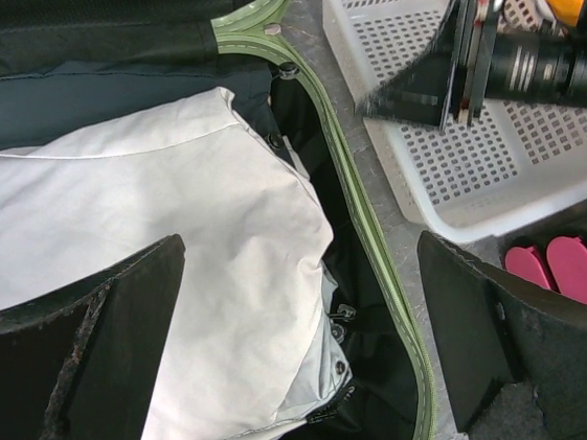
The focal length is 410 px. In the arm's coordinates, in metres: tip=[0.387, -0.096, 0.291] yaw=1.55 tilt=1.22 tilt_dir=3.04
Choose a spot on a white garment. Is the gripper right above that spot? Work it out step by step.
White garment: at (55, 212)
Going straight down, the gripper lands at: (259, 284)
Error right in the picture ≈ -0.133 m
Error up in the picture ≈ 0.043 m
Picture right, in the arm's axes = (cos(yaw), sin(yaw)) = (cos(1.55), sin(1.55)) = (0.021, 1.000)
Picture up, in the arm's axes = (-sin(yaw), cos(yaw)) = (-1.000, 0.021)
Move = error right · picture right + error up · picture up = -0.133 · (0.021, 1.000) + 0.043 · (-1.000, 0.021) = (-0.046, -0.132) m
New position = tip + move = (0.387, -0.096) + (-0.046, -0.132) = (0.341, -0.228) m
Distance to move = √((-0.046)² + (-0.132)²) = 0.140 m
Lined up (within 0.02 m)? 0.140 ≥ 0.02, so no
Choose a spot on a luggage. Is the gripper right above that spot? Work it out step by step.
Luggage: at (88, 33)
Going straight down, the gripper lands at: (259, 284)
Error right in the picture ≈ -0.141 m
Error up in the picture ≈ 0.193 m
Picture right, in the arm's axes = (cos(yaw), sin(yaw)) = (cos(1.55), sin(1.55)) = (0.021, 1.000)
Picture up, in the arm's axes = (-sin(yaw), cos(yaw)) = (-1.000, 0.021)
Move = error right · picture right + error up · picture up = -0.141 · (0.021, 1.000) + 0.193 · (-1.000, 0.021) = (-0.196, -0.137) m
New position = tip + move = (0.387, -0.096) + (-0.196, -0.137) = (0.191, -0.233) m
Distance to move = √((-0.196)² + (-0.137)²) = 0.239 m
Lined up (within 0.02 m)? 0.239 ≥ 0.02, so no
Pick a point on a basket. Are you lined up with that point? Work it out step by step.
Basket: at (483, 180)
Going straight down, the gripper lands at: (259, 284)
Error right in the picture ≈ 0.281 m
Error up in the picture ≈ 0.146 m
Picture right, in the arm's axes = (cos(yaw), sin(yaw)) = (cos(1.55), sin(1.55)) = (0.021, 1.000)
Picture up, in the arm's axes = (-sin(yaw), cos(yaw)) = (-1.000, 0.021)
Move = error right · picture right + error up · picture up = 0.281 · (0.021, 1.000) + 0.146 · (-1.000, 0.021) = (-0.140, 0.284) m
New position = tip + move = (0.387, -0.096) + (-0.140, 0.284) = (0.247, 0.188) m
Distance to move = √((-0.140)² + 0.284²) = 0.317 m
Lined up (within 0.02 m)? 0.317 ≥ 0.02, so no
